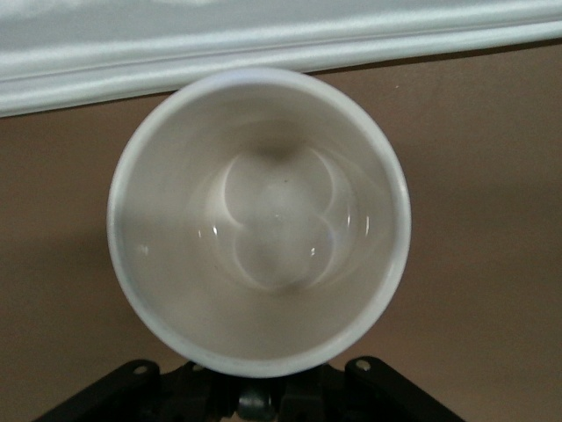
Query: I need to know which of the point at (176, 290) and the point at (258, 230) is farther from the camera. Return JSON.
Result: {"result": "point at (258, 230)"}
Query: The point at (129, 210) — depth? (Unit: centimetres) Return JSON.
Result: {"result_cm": 11.3}
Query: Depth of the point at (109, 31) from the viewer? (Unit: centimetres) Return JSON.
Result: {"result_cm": 21.9}
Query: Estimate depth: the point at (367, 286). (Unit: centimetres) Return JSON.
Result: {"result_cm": 12.0}
